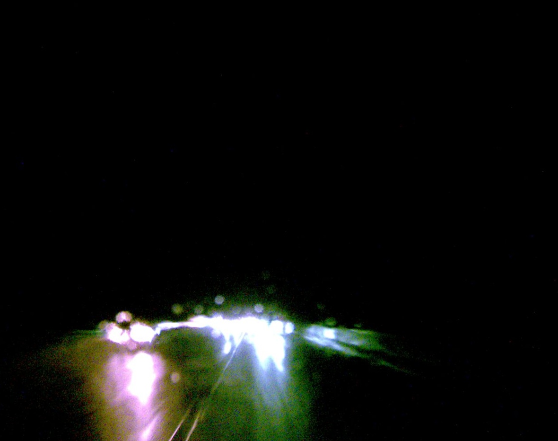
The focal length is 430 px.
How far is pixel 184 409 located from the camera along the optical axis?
718cm

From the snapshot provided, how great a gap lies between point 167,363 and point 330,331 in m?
10.4

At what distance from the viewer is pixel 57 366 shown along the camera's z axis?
1455cm

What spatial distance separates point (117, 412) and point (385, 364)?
27.1 feet

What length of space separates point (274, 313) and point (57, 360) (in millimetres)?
17004

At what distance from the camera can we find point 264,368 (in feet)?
41.6

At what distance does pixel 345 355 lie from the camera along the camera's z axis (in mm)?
16562

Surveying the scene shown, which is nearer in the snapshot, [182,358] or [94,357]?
[182,358]

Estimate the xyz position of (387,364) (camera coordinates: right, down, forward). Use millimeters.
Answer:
(3235, 4136, 12348)

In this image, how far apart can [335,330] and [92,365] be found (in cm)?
1193

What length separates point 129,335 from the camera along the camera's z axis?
73.2ft

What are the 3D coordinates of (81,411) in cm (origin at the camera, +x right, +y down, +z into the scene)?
(-363, 342, 714)

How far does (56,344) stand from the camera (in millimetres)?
24181

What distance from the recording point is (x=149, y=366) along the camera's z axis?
1392 centimetres

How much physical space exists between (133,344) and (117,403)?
50.4ft

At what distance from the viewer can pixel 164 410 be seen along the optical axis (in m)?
7.16

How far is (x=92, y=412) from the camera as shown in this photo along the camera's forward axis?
7.11 m

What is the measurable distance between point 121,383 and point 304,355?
27.6 ft

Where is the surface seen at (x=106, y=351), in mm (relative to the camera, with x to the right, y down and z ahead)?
(-9312, 6821, 21765)
